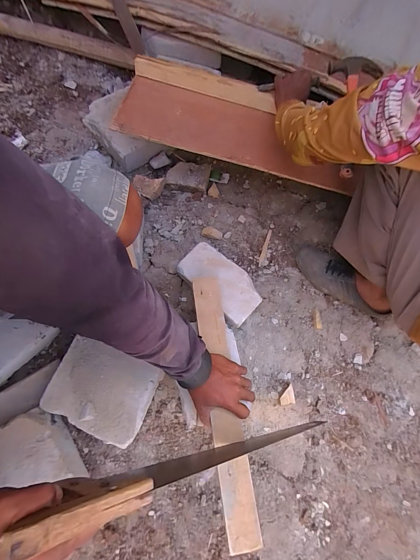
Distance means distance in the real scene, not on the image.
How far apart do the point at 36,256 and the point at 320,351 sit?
25.02 inches

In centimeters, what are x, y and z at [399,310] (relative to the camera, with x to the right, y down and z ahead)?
(37.2, 6.0, 52.1)

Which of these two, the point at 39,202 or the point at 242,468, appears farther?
the point at 242,468

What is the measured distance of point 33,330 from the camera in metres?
0.558

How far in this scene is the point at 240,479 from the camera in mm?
447

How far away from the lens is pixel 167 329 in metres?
0.342

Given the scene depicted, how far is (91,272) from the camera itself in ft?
0.747

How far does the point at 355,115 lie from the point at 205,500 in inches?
28.25

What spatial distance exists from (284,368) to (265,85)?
28.13 inches

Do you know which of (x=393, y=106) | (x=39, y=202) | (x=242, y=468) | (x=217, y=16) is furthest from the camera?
(x=217, y=16)

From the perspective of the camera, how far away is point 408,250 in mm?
449

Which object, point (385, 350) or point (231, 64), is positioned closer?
point (385, 350)

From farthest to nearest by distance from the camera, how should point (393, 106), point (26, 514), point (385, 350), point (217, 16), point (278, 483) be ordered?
point (217, 16) → point (385, 350) → point (278, 483) → point (393, 106) → point (26, 514)

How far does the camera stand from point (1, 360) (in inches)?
20.49

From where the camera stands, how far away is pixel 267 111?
0.733 m

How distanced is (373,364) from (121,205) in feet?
2.222

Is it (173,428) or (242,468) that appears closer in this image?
(242,468)

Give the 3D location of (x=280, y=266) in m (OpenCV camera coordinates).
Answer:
(0.191, -0.035, 0.713)

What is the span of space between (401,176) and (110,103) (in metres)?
0.831

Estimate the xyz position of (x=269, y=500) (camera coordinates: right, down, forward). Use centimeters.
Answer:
(12.0, 44.3, 53.3)

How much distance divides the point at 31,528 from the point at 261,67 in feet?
3.507

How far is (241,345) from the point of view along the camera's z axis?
2.059 feet

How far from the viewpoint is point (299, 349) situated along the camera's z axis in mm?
640
